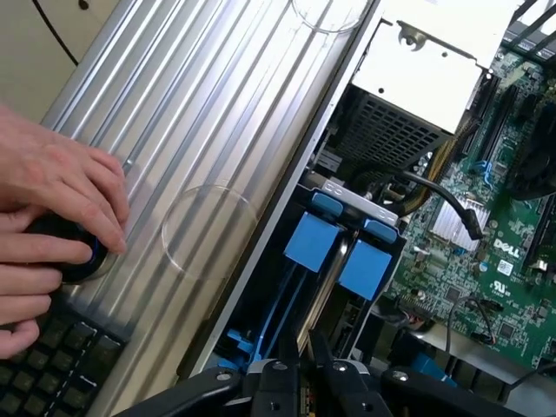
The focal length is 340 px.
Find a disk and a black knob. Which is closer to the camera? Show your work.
Disk: at (306, 244), depth ≈ 18.1 cm
Black knob: at (80, 271), depth ≈ 30.3 cm
Compare the depths: 18.1 < 30.3
Closer: disk
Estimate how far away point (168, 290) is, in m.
0.333
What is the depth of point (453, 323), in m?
0.316
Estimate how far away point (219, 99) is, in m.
0.362
